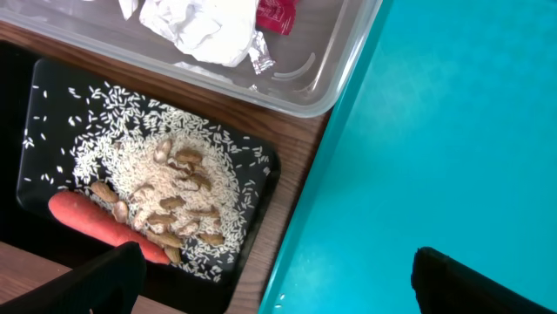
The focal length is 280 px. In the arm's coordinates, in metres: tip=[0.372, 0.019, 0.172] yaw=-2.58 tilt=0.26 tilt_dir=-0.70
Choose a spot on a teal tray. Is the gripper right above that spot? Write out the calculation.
Teal tray: at (433, 171)
Spot straight below the gripper: (294, 155)
Offset right in the picture ≈ 0.129 m
Offset up in the picture ≈ -0.010 m
Picture right, in the arm's axes = (cos(yaw), sin(yaw)) = (cos(-2.58), sin(-2.58)) = (-0.846, -0.533)
Picture up, in the arm's axes = (-sin(yaw), cos(yaw)) = (0.533, -0.846)
Move = offset right × picture right + offset up × picture up = 0.129 × (-0.846, -0.533) + (-0.010) × (0.533, -0.846) = (-0.114, -0.060) m
New position = tip + move = (0.372, 0.019) + (-0.114, -0.060) = (0.258, -0.041) m
Length of the move = √((-0.114)² + (-0.060)²) = 0.129 m
Lined up (within 0.02 m)? 0.129 ≥ 0.02, so no
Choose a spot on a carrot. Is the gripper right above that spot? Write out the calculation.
Carrot: at (78, 213)
Spot straight below the gripper: (294, 155)
Offset right in the picture ≈ -0.213 m
Offset up in the picture ≈ -0.060 m
Picture right, in the arm's axes = (cos(yaw), sin(yaw)) = (cos(-2.58), sin(-2.58)) = (-0.846, -0.533)
Picture up, in the arm's axes = (-sin(yaw), cos(yaw)) = (0.533, -0.846)
Move = offset right × picture right + offset up × picture up = -0.213 × (-0.846, -0.533) + (-0.060) × (0.533, -0.846) = (0.148, 0.164) m
New position = tip + move = (0.372, 0.019) + (0.148, 0.164) = (0.520, 0.183) m
Length of the move = √(0.148² + 0.164²) = 0.221 m
Lined up (within 0.02 m)? 0.221 ≥ 0.02, so no
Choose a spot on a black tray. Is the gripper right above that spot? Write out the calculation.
Black tray: at (31, 230)
Spot straight below the gripper: (294, 155)
Offset right in the picture ≈ -0.280 m
Offset up in the picture ≈ -0.088 m
Picture right, in the arm's axes = (cos(yaw), sin(yaw)) = (cos(-2.58), sin(-2.58)) = (-0.846, -0.533)
Picture up, in the arm's axes = (-sin(yaw), cos(yaw)) = (0.533, -0.846)
Move = offset right × picture right + offset up × picture up = -0.280 × (-0.846, -0.533) + (-0.088) × (0.533, -0.846) = (0.190, 0.224) m
New position = tip + move = (0.372, 0.019) + (0.190, 0.224) = (0.562, 0.243) m
Length of the move = √(0.190² + 0.224²) = 0.294 m
Lined up (within 0.02 m)? 0.294 ≥ 0.02, so no
